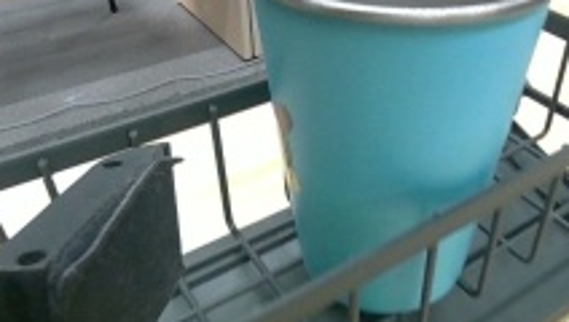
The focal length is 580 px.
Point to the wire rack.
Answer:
(352,304)

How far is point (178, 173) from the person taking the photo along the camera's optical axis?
34.1cm

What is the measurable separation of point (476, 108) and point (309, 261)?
0.09 metres

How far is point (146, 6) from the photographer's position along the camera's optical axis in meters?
2.16

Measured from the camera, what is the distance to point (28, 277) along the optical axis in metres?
0.07

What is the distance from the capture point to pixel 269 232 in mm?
244

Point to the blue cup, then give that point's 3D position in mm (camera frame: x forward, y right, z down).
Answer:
(398, 97), at (134, 27, -15)

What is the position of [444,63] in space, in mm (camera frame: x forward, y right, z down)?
(127, 36, -22)

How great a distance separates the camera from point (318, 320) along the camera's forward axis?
0.23 m

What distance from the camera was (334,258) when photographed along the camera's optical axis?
18.4 cm

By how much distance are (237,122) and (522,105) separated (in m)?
0.20

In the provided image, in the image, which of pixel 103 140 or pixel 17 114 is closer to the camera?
pixel 103 140

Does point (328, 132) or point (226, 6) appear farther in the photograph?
point (226, 6)

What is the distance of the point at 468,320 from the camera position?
23.7 cm

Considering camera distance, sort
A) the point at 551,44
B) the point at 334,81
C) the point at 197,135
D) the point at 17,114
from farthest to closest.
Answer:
the point at 17,114, the point at 551,44, the point at 197,135, the point at 334,81

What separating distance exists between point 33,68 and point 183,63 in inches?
17.31

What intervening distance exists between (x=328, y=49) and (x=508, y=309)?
0.17 metres

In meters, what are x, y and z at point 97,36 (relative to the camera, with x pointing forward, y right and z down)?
(1.991, -0.607, -0.415)

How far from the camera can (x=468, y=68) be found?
0.13 m
